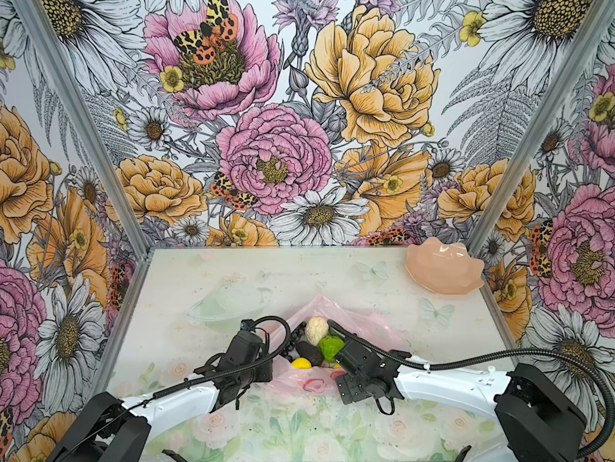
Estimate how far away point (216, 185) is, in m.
1.083
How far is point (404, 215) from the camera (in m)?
1.181
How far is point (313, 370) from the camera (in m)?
0.878
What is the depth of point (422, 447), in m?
0.823
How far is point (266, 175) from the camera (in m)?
1.056
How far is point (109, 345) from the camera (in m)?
1.046
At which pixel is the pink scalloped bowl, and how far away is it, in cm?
(444, 269), 113.8 cm
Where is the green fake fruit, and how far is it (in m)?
(328, 345), 0.916 m
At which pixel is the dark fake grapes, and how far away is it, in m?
(291, 341), 0.957 m
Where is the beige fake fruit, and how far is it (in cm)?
(314, 330), 95.9 cm
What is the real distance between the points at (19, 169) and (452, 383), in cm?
91.3
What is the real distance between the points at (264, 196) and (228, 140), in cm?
20.6
